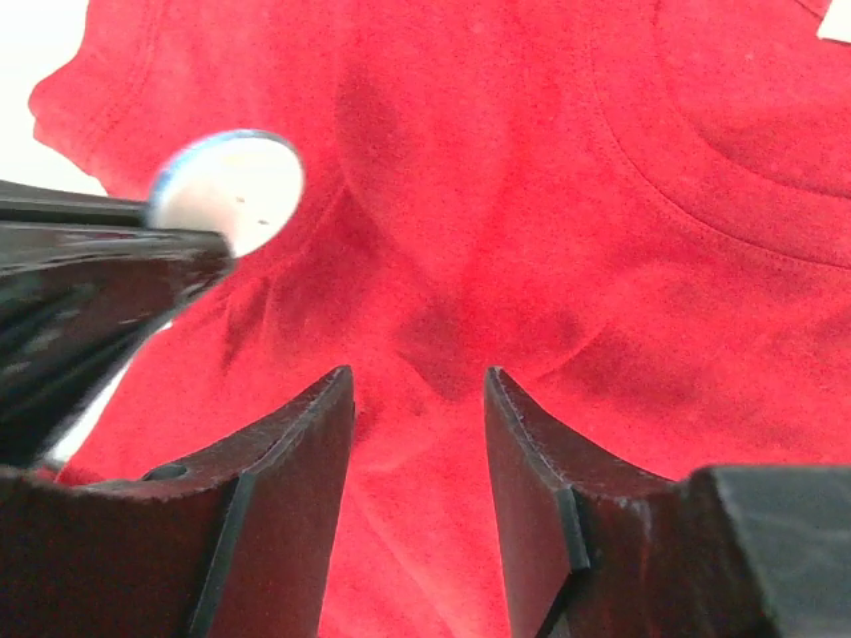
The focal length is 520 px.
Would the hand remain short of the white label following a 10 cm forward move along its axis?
No.
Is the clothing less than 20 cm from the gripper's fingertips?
Yes.
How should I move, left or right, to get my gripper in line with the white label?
Right.
